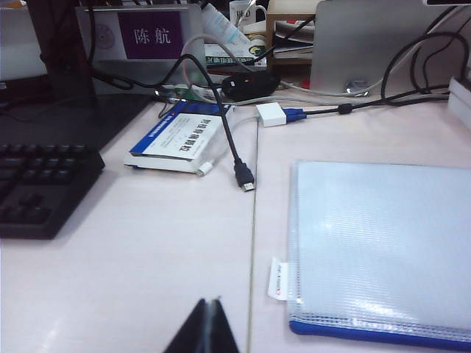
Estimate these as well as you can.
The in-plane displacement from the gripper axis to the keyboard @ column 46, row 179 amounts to 208mm left and 102mm down.
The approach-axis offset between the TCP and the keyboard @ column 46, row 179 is 256mm.
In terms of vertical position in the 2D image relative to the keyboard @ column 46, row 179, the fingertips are further down.
